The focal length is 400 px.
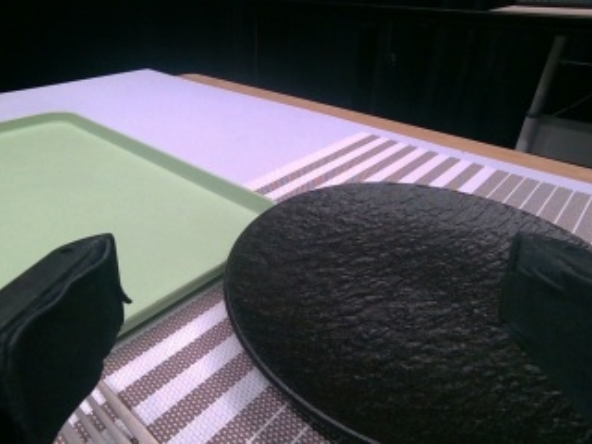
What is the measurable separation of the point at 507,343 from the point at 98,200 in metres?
0.288

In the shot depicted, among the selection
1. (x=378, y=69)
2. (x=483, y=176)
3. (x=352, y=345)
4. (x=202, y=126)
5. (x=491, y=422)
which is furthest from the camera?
(x=378, y=69)

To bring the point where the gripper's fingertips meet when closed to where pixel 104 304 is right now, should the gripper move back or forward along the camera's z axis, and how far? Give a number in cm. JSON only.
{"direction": "back", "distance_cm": 3.5}

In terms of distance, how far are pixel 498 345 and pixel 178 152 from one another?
0.328 meters

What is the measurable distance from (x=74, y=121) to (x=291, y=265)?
37.2 centimetres

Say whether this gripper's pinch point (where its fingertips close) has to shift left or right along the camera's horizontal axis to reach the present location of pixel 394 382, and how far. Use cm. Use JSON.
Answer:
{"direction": "right", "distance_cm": 3.8}

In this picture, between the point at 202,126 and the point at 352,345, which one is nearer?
the point at 352,345

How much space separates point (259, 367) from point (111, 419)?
6.5cm

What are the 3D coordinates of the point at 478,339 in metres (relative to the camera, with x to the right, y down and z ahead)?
(0.086, 0.056, 0.194)

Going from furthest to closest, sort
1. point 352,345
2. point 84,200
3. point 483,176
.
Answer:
point 483,176, point 84,200, point 352,345

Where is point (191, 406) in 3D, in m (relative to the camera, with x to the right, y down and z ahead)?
(-0.044, 0.077, 0.167)

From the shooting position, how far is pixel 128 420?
0.159 m

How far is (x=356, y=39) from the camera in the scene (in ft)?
6.089

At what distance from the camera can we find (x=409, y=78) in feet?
6.677

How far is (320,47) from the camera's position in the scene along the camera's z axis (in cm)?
180.9

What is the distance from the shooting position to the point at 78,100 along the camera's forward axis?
55.4 centimetres

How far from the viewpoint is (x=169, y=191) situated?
325 millimetres

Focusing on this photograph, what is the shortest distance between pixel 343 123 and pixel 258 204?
0.247 meters

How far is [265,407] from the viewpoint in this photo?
0.168 meters

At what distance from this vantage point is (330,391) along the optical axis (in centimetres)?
15.6

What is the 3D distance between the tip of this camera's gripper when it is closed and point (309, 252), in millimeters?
131

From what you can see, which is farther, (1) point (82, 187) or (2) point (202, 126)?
(2) point (202, 126)

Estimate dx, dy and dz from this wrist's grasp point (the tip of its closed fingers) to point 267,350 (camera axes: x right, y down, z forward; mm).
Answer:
(-15, 47, 55)

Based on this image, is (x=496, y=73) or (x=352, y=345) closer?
(x=352, y=345)

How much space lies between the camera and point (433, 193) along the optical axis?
0.293 meters

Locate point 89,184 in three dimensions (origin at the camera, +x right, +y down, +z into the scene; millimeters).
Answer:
(-175, -32, 331)

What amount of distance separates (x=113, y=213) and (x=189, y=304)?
0.388 feet
